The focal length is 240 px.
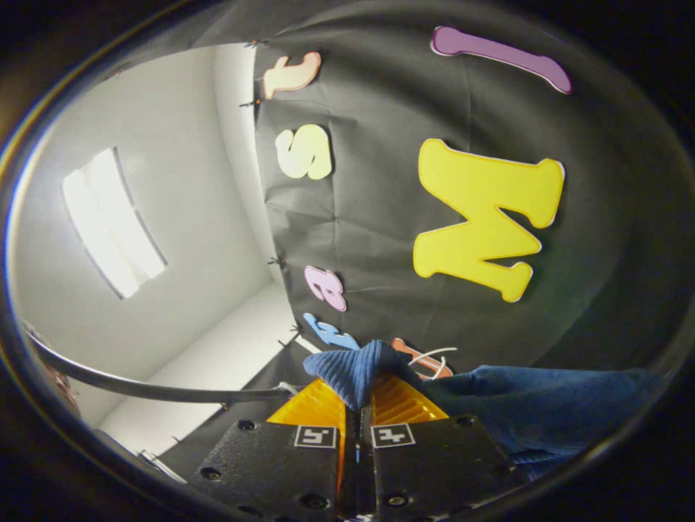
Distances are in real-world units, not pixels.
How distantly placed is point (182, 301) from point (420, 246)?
208.2 centimetres

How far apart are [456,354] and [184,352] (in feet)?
7.692

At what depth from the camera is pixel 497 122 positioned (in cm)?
28.1

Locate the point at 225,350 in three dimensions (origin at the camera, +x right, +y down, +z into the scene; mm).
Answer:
(-1121, 913, 1769)

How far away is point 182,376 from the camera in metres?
1.490

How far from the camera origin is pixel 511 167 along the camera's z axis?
0.308m

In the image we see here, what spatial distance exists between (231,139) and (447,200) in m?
1.894

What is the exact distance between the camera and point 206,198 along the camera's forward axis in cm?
165.0

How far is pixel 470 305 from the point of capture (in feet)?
1.621

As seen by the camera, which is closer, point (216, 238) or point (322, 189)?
point (322, 189)

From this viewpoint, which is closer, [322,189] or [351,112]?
[351,112]

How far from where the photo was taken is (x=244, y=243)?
2.081 metres

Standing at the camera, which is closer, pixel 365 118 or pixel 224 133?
pixel 365 118

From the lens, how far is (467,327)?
1.693 ft

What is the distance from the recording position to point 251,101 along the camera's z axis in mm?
787

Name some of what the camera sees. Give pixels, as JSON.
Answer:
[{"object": "light panel", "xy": [111, 220]}, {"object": "blue garment", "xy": [541, 413]}, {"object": "black rail", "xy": [136, 388]}]

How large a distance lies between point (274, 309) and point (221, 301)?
0.555 metres

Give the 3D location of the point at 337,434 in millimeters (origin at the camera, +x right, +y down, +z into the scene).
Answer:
(-4, 68, 60)
